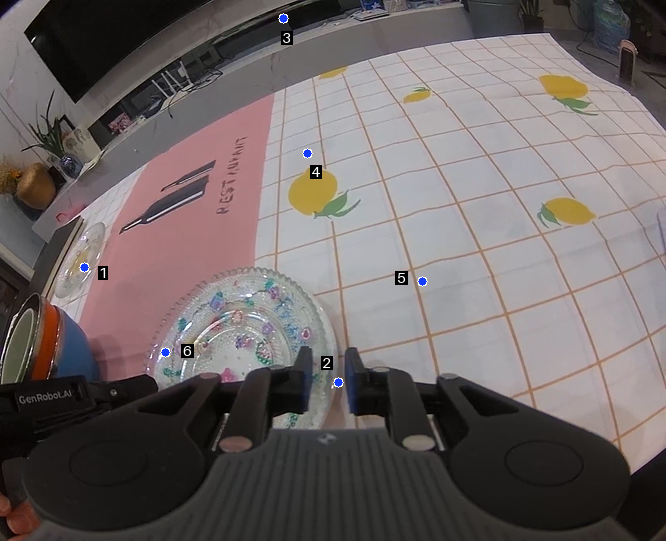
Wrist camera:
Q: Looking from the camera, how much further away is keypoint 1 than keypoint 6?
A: 0.170 metres more distance.
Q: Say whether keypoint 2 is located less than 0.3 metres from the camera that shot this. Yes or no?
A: Yes.
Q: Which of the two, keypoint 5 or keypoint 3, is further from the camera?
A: Keypoint 3 sits farther back.
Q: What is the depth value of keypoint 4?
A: I'd say 0.310 metres.
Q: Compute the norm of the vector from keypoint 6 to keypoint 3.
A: That's roughly 1.652 metres.
